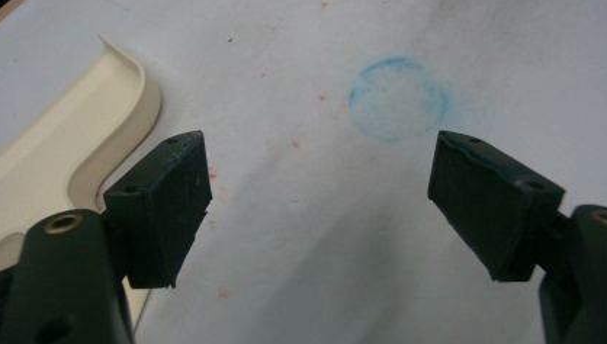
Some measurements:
- Tell me how far into the scene point (x=100, y=77) sits, measured from the camera. Answer in mm. Leave out the unit.
= 223
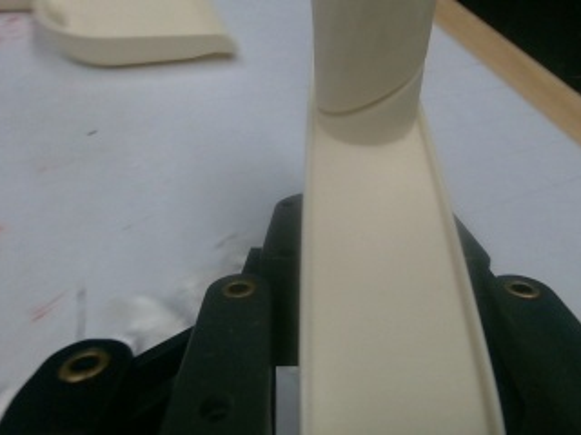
- Tell me how far into the scene point (x=207, y=220) sits, measured from the camera. Answer in mm. Leave out the unit.
= 174
